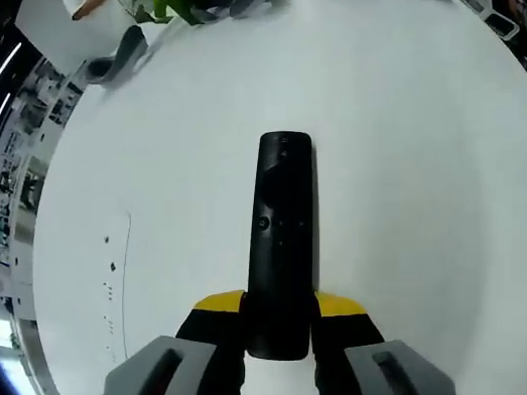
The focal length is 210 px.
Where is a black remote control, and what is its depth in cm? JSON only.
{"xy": [277, 304], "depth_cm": 9.8}
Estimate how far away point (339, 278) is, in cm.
12.3
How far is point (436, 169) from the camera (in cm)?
13.0
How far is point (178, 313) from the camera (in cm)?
13.5
